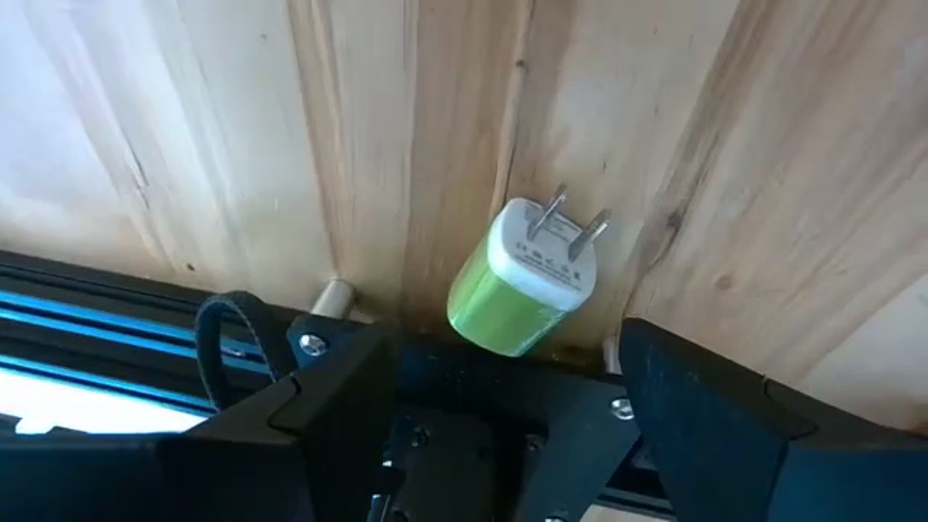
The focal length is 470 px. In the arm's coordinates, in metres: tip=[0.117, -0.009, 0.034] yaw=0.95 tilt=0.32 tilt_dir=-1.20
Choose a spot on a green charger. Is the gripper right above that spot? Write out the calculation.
Green charger: at (521, 280)
Where the gripper would land: (516, 304)
Error right in the picture ≈ 0.001 m
Error up in the picture ≈ 0.008 m
Picture right, in the arm's axes = (cos(yaw), sin(yaw)) = (cos(0.95), sin(0.95)) = (0.582, 0.813)
Picture up, in the arm's axes = (-sin(yaw), cos(yaw)) = (-0.813, 0.582)
Move = error right × picture right + error up × picture up = 0.001 × (0.582, 0.813) + 0.008 × (-0.813, 0.582) = (-0.006, 0.005) m
Target = tip + move = (0.117, -0.009) + (-0.006, 0.005) = (0.111, -0.004) m
Length of the move = √((-0.006)² + 0.005²) = 0.008 m
Lined up (within 0.02 m)? 0.008 < 0.02, so yes
